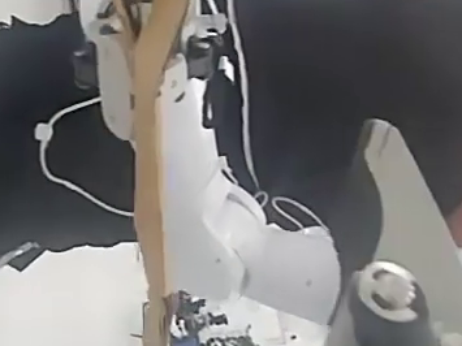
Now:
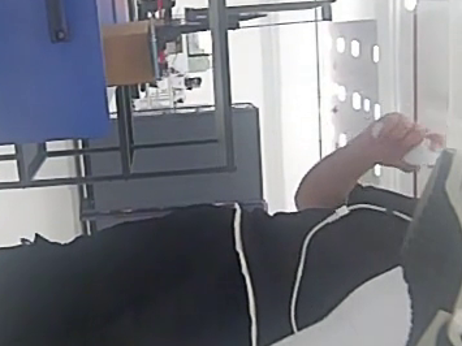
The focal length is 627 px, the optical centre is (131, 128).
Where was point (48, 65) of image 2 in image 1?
out of view
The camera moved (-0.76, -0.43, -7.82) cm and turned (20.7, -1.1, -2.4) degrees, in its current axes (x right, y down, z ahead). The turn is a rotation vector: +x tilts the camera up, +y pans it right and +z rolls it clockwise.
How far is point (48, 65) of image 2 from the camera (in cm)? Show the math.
In image 1: out of view, so can't triangulate
Depth ≈ 81.9 cm
